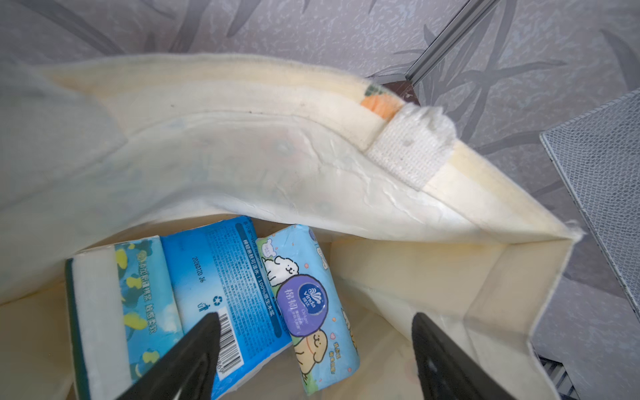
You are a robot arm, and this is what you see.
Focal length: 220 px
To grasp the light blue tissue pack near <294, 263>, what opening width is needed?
5.3 centimeters

